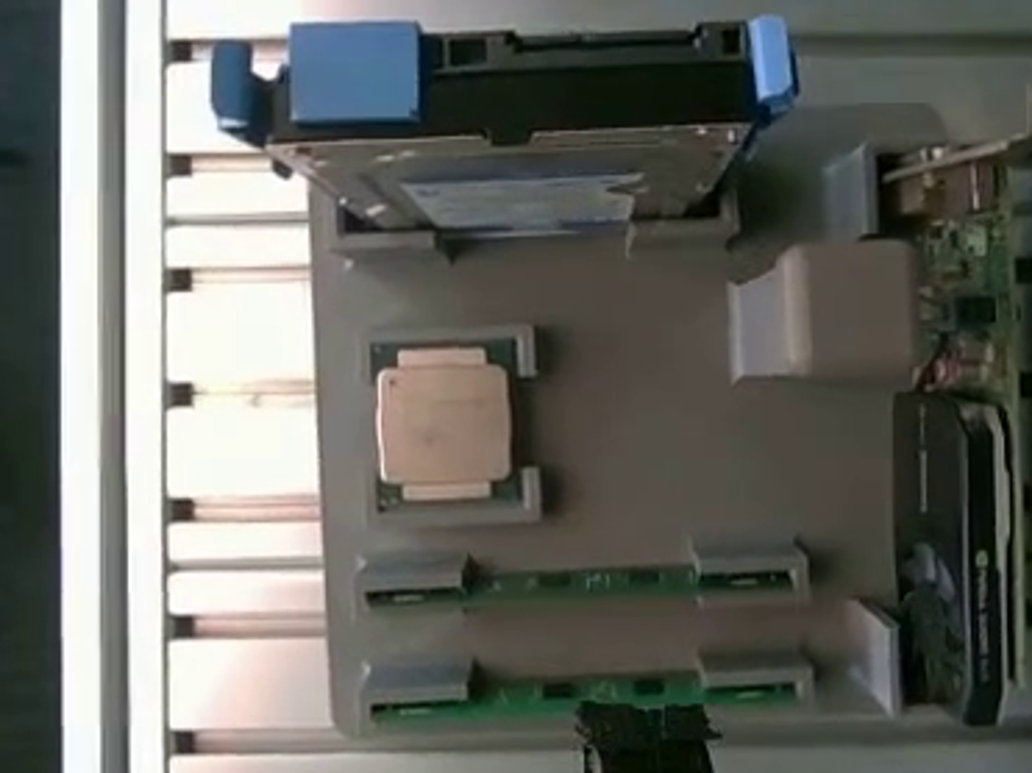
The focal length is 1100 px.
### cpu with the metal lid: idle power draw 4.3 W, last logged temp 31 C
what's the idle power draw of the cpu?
It's logged as 4.3 W at idle.

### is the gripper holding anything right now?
nothing visible in its grip

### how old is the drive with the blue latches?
Can't tell its age from the photo.

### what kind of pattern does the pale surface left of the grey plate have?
parallel horizontal grooves or slots

